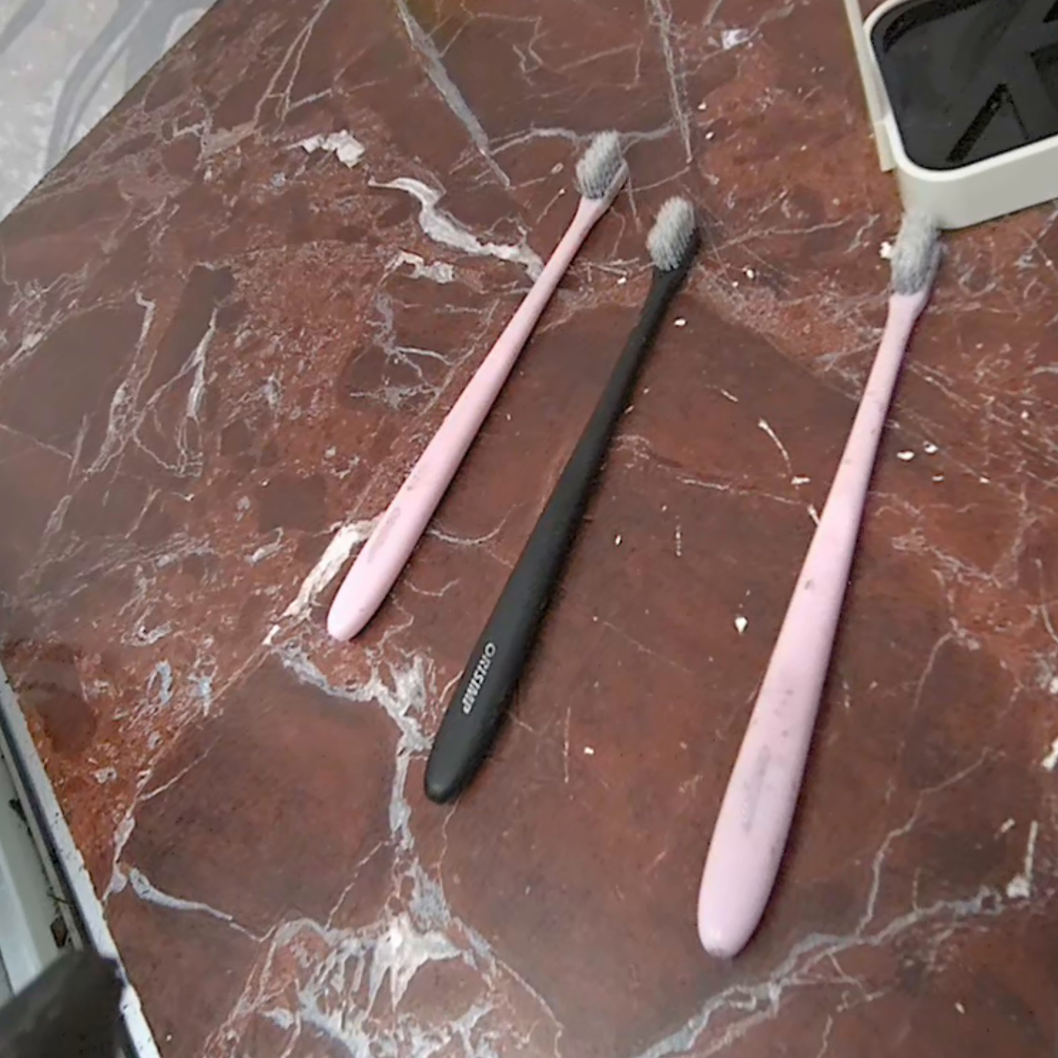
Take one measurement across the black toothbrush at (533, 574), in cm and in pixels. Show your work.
Real span ≈ 18.3 cm
Edges: (437, 802), (690, 204)
Span in pixels = √((690 - 437)² + (802 - 204)²) = 649 px
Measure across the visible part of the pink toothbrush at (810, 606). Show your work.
Real span ≈ 18.2 cm
Edges: (718, 956), (914, 216)
Span in pixels = √((914 - 718)² + (956 - 216)²) = 766 px
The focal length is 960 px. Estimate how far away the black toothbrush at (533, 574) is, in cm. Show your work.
Distance = focal length · real span / span in pixels = 960 · 18.3 / 649 = 27.1 cm
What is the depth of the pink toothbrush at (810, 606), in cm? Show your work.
Distance = focal length · real span / span in pixels = 960 · 18.2 / 766 = 22.8 cm
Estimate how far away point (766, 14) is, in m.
0.361
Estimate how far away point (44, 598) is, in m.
0.372
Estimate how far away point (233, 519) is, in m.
0.348
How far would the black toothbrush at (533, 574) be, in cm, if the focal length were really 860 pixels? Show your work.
Distance = focal length · real span / span in pixels = 860 · 18.3 / 649 = 24.2 cm
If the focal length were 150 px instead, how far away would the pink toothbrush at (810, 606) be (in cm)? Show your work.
Distance = focal length · real span / span in pixels = 150 · 18.2 / 766 = 3.6 cm
